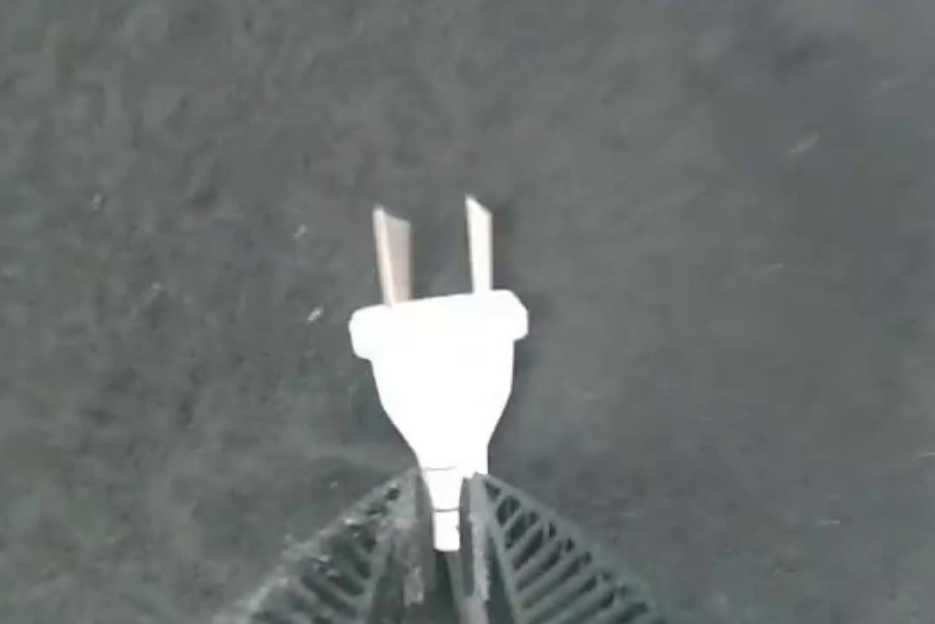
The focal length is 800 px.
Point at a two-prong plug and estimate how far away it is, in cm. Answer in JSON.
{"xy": [439, 356], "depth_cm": 12.0}
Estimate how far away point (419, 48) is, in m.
0.119
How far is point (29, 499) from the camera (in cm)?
11.4
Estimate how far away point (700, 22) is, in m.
0.130
